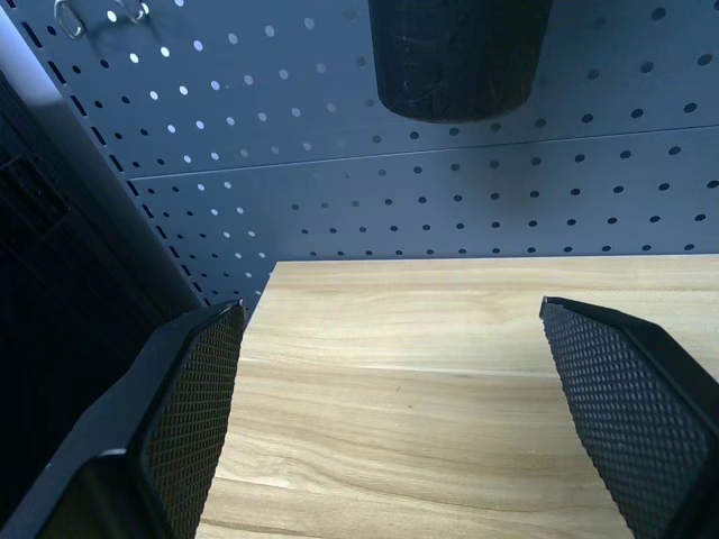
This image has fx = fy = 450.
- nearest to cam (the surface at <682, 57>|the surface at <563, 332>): The surface at <563, 332>.
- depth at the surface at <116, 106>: 34.8 cm.
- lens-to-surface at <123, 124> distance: 36.0 cm.
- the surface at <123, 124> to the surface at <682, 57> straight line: 38.5 cm.
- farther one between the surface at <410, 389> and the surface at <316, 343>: The surface at <316, 343>.
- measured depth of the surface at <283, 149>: 33.6 cm.
